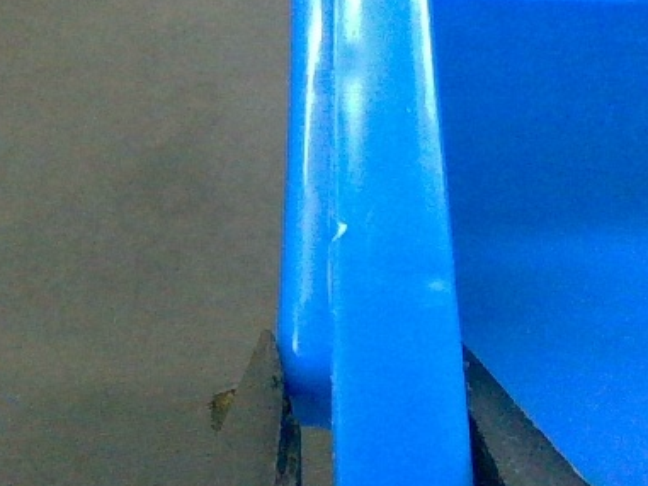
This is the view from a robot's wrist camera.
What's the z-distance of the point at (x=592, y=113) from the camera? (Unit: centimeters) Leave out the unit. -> 28
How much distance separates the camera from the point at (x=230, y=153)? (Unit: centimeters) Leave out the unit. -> 56
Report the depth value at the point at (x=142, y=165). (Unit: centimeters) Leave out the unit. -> 55
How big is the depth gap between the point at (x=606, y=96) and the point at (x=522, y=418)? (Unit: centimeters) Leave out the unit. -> 20
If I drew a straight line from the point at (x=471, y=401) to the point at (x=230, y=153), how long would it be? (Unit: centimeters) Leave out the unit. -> 50
